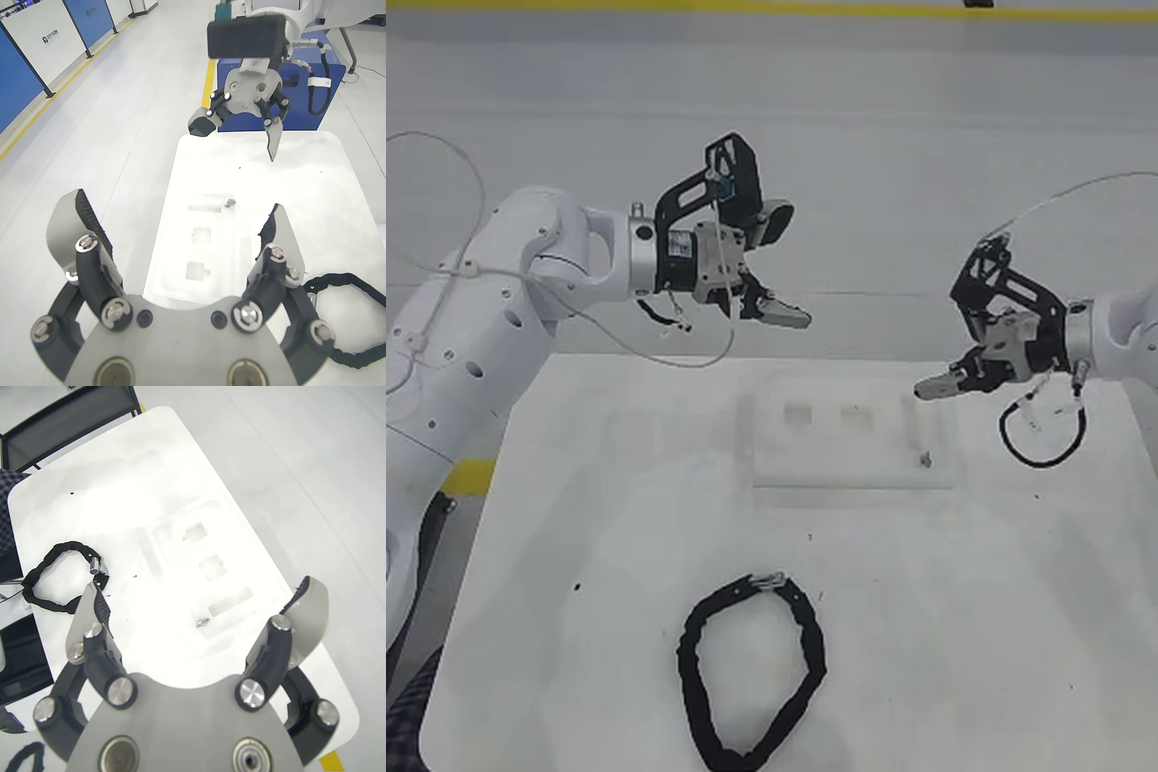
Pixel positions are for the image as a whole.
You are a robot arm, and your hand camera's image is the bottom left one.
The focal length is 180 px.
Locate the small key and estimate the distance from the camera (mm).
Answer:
[202, 623], 364 mm

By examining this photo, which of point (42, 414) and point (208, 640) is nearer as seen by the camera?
point (208, 640)

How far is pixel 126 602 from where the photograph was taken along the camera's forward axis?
0.423 meters

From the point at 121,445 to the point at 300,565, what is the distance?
1.011 metres

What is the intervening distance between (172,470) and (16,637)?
91.3 centimetres

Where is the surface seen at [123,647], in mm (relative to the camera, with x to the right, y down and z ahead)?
(-162, 159, 409)

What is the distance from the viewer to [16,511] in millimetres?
483

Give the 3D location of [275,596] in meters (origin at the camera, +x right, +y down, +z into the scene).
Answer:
(0.171, 0.036, 0.359)

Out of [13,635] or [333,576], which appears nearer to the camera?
[13,635]

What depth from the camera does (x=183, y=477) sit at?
1.462ft

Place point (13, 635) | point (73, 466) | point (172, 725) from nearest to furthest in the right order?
point (172, 725), point (73, 466), point (13, 635)

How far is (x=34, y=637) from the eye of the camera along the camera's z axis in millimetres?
734

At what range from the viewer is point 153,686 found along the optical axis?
6.1cm

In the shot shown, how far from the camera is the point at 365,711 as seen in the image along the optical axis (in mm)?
829

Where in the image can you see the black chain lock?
(68, 546)

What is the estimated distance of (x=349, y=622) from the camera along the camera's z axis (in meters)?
0.899

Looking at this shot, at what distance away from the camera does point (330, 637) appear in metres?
0.901

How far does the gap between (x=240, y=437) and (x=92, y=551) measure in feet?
4.230

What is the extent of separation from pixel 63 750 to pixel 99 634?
4.4cm
